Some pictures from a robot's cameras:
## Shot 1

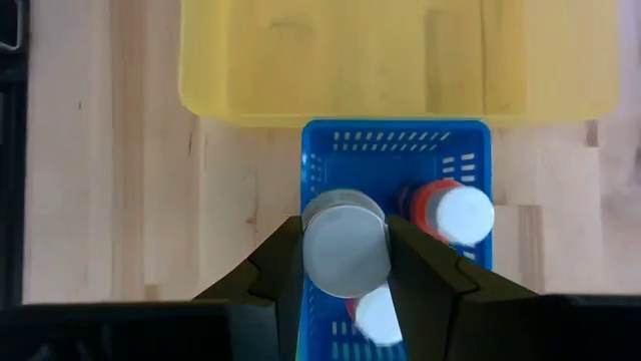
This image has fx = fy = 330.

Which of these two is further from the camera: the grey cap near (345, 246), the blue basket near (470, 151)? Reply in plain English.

Of the grey cap near (345, 246) and the blue basket near (470, 151), the more distant from the viewpoint is the blue basket.

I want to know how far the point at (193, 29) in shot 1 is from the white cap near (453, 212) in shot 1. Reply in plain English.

Going straight from the point at (193, 29) in shot 1 to the white cap near (453, 212) in shot 1 covers 188 millimeters.

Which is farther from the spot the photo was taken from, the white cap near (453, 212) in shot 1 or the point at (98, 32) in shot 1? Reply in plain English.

Comparing the point at (98, 32) in shot 1 and the white cap near (453, 212) in shot 1, the more distant object is the point at (98, 32) in shot 1.

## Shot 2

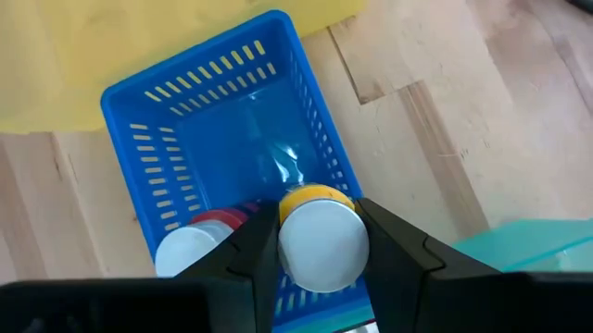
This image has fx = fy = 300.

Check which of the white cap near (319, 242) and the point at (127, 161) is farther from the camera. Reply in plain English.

As for the white cap near (319, 242) and the point at (127, 161), the farther away is the point at (127, 161).

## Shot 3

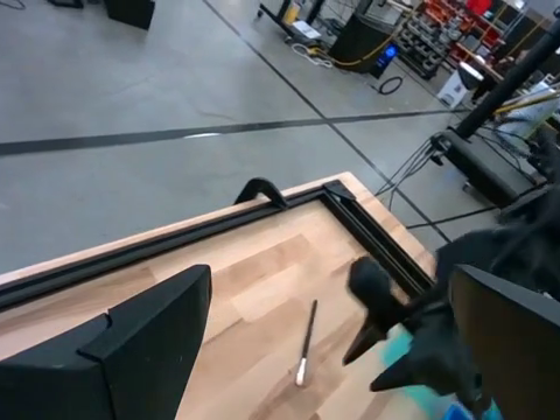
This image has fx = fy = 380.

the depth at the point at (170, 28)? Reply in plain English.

In camera coordinates, the point at (170, 28) has a depth of 3209 millimeters.

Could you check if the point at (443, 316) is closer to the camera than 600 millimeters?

yes

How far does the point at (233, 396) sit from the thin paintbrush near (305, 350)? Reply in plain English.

The 3D distance between the thin paintbrush near (305, 350) and the point at (233, 396) comes to 120 millimeters.

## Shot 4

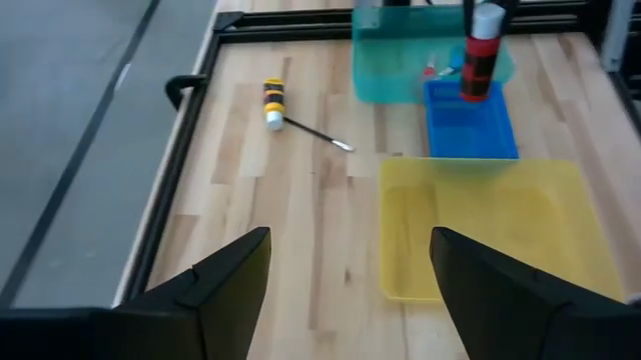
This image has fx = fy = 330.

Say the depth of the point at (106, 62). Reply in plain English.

Along the camera's viewing axis, the point at (106, 62) is 2077 millimeters out.

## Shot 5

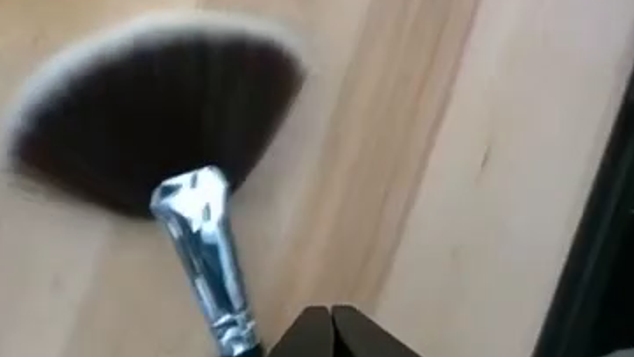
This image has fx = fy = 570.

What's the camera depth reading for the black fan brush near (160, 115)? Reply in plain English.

From the lens, the black fan brush near (160, 115) is about 136 millimeters away.

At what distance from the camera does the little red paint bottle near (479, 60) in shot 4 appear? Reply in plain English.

Looking through the camera, the little red paint bottle near (479, 60) in shot 4 is about 329 millimeters away.

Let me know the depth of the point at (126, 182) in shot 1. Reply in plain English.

Along the camera's viewing axis, the point at (126, 182) in shot 1 is 257 millimeters out.

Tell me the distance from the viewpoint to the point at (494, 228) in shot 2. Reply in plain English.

The point at (494, 228) in shot 2 sits 189 millimeters from the camera.

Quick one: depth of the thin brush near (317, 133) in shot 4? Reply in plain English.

Along the camera's viewing axis, the thin brush near (317, 133) in shot 4 is 549 millimeters out.

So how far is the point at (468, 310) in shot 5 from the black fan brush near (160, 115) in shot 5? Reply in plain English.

The point at (468, 310) in shot 5 and the black fan brush near (160, 115) in shot 5 are 109 millimeters apart.

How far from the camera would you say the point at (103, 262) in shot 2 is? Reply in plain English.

The camera depth at the point at (103, 262) in shot 2 is 224 millimeters.

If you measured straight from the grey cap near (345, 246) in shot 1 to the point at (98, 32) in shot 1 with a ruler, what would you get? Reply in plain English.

The actual distance between the grey cap near (345, 246) in shot 1 and the point at (98, 32) in shot 1 is close to 283 millimeters.

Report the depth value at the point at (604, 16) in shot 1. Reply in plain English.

Relative to the camera, the point at (604, 16) in shot 1 sits at a depth of 252 millimeters.

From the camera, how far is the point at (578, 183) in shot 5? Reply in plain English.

Along the camera's viewing axis, the point at (578, 183) in shot 5 is 192 millimeters out.

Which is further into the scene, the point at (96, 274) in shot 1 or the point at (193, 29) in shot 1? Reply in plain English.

Of the pair the point at (96, 274) in shot 1 and the point at (193, 29) in shot 1, the one farther out is the point at (96, 274) in shot 1.

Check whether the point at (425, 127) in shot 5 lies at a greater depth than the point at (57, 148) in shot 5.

yes

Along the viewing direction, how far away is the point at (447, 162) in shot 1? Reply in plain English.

The distance between the camera and the point at (447, 162) in shot 1 comes out to 235 millimeters.

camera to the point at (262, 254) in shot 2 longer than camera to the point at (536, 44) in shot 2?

no

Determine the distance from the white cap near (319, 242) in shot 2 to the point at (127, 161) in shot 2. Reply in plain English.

The actual distance between the white cap near (319, 242) in shot 2 and the point at (127, 161) in shot 2 is close to 125 millimeters.

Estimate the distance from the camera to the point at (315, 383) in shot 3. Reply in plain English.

From where the picture was taken, the point at (315, 383) in shot 3 is about 479 millimeters away.

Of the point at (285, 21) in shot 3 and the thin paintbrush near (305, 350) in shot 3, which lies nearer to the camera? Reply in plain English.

Comparing the point at (285, 21) in shot 3 and the thin paintbrush near (305, 350) in shot 3, the smaller distance from the camera belongs to the thin paintbrush near (305, 350) in shot 3.

